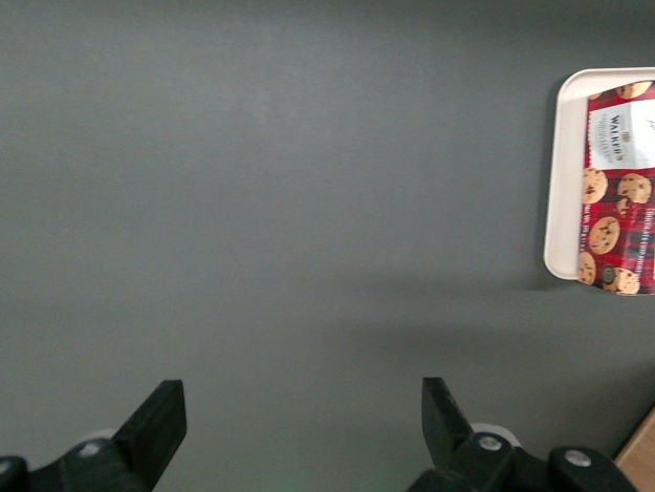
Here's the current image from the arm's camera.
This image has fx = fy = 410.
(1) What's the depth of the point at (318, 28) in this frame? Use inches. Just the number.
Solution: 20.1
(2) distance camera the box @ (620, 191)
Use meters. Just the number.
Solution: 0.470
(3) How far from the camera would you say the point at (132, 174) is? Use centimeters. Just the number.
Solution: 55.7
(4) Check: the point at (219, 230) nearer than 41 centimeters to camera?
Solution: Nope
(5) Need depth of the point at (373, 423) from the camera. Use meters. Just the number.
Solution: 0.611
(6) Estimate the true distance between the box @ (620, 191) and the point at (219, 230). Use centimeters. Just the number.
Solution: 50.3
